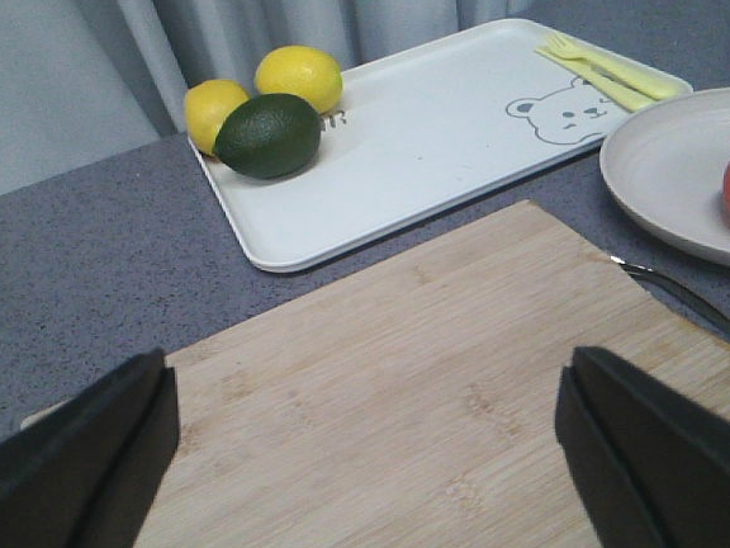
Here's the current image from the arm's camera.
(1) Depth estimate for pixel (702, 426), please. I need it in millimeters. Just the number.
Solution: 78
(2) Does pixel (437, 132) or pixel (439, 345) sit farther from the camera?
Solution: pixel (437, 132)
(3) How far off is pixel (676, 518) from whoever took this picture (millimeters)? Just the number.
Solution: 79
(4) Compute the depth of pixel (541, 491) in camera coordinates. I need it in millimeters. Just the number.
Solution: 265
